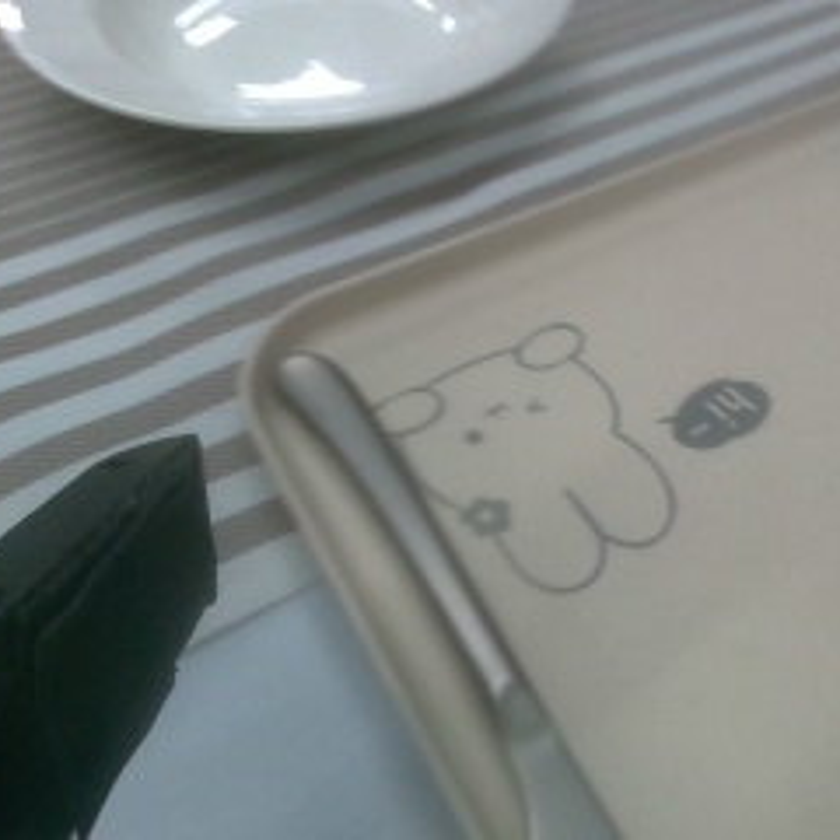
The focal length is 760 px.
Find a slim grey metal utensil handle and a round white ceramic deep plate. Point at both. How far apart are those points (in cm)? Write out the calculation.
Slim grey metal utensil handle: at (565, 796), depth ≈ 15.1 cm
Round white ceramic deep plate: at (229, 64), depth ≈ 29.3 cm
Difference across the image ≈ 24.1 cm
Depth difference = 29.3 − 15.1 = 14.2 cm
Distance = √(difference across the image² + depth difference²) = √(24.1² + 14.2²) = 28.0 cm
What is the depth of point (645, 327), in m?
0.224
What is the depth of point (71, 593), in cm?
6.4
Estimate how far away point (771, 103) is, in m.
0.297
